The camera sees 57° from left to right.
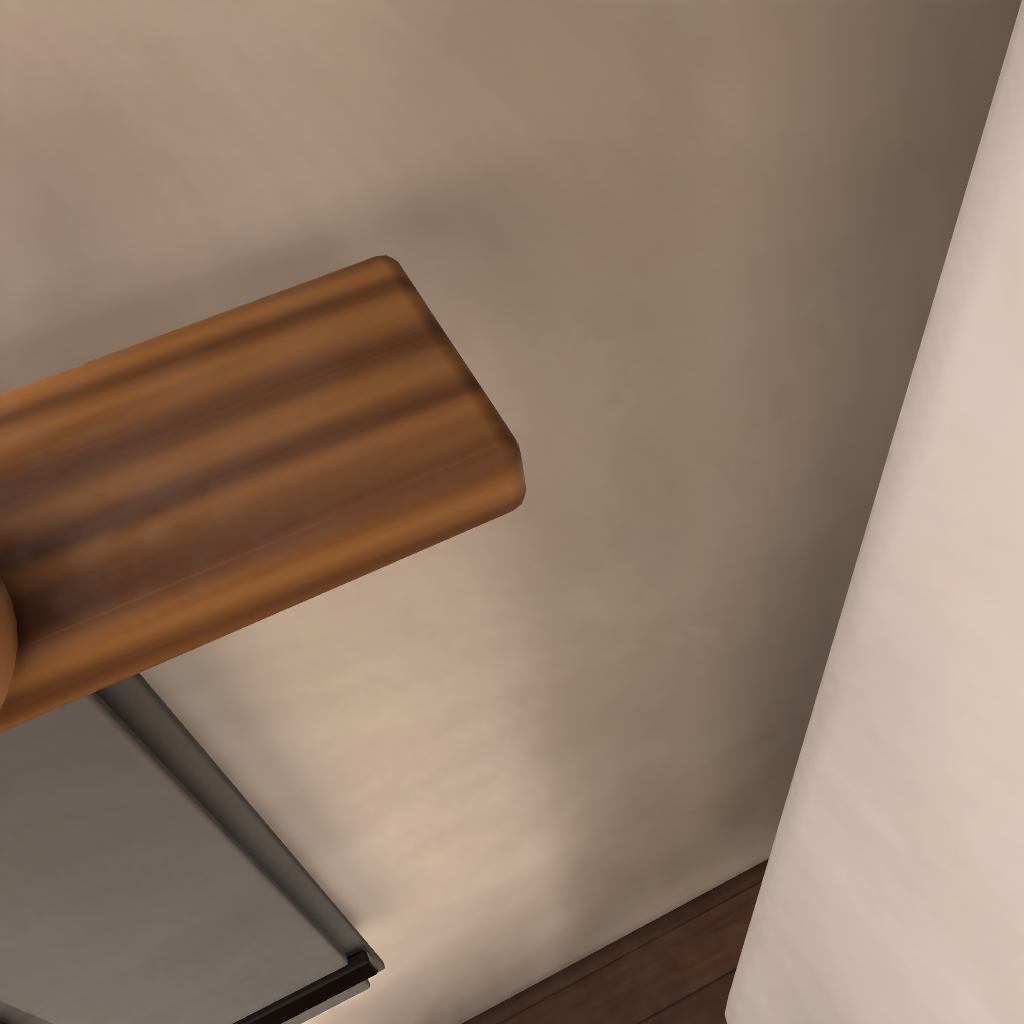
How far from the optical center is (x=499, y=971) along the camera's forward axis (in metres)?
1.885

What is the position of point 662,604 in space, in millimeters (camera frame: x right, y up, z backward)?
(177, -109, -1122)

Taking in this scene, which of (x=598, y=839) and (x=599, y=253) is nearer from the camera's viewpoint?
(x=599, y=253)

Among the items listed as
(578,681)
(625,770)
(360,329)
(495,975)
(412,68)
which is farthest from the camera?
(495,975)

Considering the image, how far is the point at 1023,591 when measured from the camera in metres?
0.389

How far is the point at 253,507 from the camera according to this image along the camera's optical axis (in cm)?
42.5

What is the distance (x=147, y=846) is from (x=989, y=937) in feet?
2.100

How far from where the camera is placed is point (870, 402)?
1009mm

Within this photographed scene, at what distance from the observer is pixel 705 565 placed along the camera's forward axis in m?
1.101

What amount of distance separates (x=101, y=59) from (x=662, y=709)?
1078 millimetres

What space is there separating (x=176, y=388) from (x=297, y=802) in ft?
2.357

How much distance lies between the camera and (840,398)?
979 millimetres

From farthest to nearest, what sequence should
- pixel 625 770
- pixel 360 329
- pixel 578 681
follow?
pixel 625 770 > pixel 578 681 > pixel 360 329

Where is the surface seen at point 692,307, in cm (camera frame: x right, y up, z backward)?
(15.0, 16.9, -78.9)

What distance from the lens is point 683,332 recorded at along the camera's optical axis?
0.805m

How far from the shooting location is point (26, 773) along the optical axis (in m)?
0.672

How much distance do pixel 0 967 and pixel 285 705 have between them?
1.073ft

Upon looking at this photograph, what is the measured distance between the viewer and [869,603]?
0.514 meters

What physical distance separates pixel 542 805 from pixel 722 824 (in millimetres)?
602

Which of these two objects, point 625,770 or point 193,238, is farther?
point 625,770

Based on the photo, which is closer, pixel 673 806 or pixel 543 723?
pixel 543 723

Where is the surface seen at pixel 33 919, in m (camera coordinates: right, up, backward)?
(-0.408, -0.347, -0.810)

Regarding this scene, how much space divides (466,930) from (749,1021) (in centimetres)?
55.5
